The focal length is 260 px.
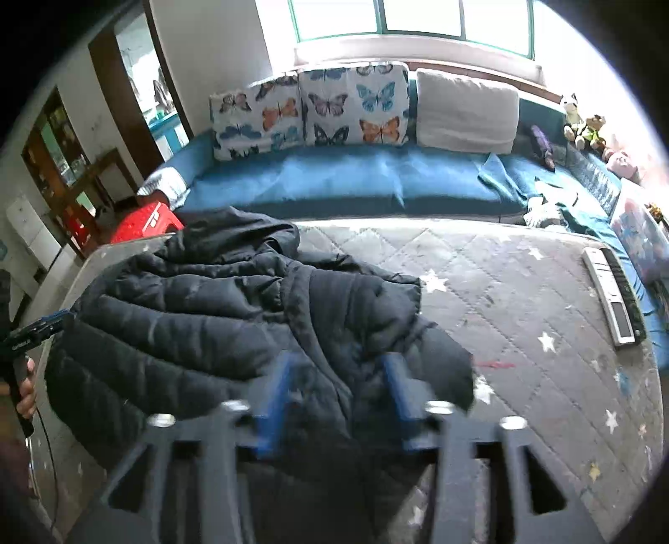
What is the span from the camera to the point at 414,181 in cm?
90.6

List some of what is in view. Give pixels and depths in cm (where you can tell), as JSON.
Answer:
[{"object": "jacket", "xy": [218, 318], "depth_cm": 17.7}, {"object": "remote-like bar", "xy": [611, 301]}, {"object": "mattress", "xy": [523, 301], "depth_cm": 21.7}]

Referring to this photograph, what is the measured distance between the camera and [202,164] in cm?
126.0

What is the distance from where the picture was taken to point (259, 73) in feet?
3.801

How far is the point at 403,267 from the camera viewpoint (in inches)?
10.49

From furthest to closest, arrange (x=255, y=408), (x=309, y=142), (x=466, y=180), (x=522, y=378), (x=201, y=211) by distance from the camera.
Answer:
(x=309, y=142)
(x=201, y=211)
(x=466, y=180)
(x=522, y=378)
(x=255, y=408)

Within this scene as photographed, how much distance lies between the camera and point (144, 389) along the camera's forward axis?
0.145m

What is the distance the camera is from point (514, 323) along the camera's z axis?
206mm

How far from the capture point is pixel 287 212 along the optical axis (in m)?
1.000

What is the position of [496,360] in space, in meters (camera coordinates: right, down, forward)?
(0.143, 0.065, 0.190)

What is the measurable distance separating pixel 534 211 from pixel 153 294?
105.2 cm

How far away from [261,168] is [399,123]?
0.732 meters

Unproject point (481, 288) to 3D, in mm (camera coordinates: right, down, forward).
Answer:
(148, 1, 233)

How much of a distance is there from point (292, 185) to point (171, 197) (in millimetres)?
643

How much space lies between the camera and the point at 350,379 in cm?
14.4

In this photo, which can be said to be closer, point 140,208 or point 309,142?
point 140,208

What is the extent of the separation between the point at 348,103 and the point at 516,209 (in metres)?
0.932

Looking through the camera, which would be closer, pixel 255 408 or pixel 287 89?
pixel 255 408
